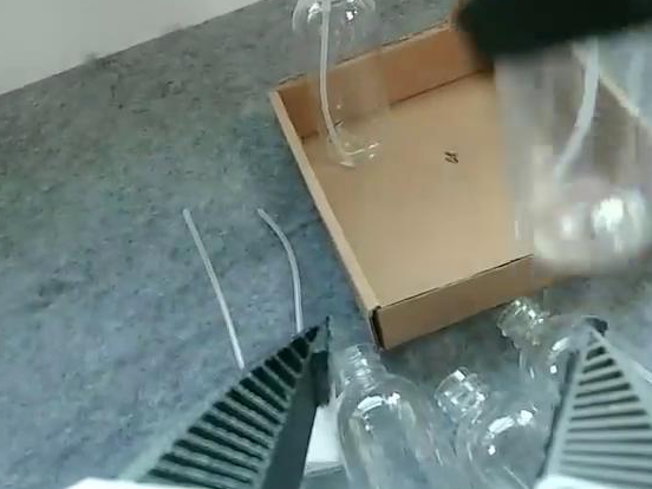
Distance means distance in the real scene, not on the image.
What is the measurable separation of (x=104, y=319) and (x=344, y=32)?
184mm

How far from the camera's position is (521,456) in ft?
0.681

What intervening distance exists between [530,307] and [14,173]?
320mm

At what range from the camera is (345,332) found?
249 mm

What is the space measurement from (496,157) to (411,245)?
2.87 inches

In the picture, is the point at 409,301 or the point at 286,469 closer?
the point at 286,469

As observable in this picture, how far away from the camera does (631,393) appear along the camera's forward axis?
89 millimetres

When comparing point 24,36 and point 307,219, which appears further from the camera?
point 24,36

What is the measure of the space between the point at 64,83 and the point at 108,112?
2.24 inches

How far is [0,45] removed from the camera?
380 mm

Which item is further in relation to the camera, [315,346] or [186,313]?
[186,313]

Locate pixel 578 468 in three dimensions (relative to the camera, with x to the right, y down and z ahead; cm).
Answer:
(3.7, 3.3, 7.7)

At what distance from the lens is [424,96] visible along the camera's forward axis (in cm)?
32.6

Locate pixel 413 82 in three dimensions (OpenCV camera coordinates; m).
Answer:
(0.052, -0.096, 0.318)

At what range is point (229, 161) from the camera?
1.065 feet

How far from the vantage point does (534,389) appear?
0.221m

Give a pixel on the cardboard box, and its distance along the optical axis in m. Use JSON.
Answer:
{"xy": [428, 228], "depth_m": 0.273}

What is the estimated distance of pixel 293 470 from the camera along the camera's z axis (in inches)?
4.10
